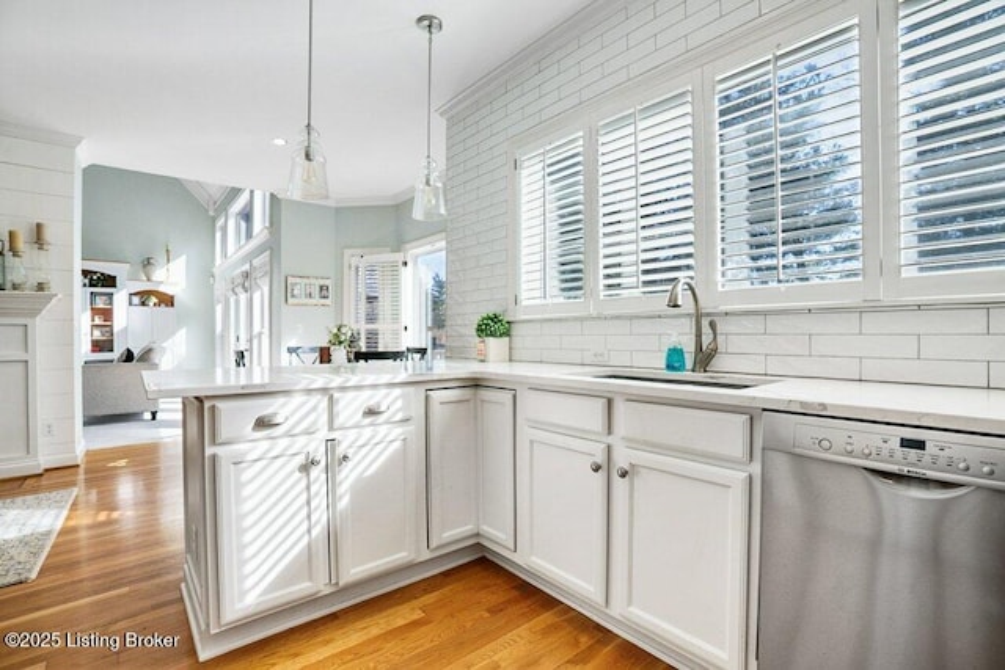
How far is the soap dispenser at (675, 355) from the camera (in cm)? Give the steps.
Edges: (675, 334), (675, 372)
Real size ≈ 15.2 cm
Apparent size = 372 − 334 = 38 px
Focal length ≈ 500 px
Depth = focal length × real size / apparent size = 500 × 15.2 / 38 = 200.0 cm
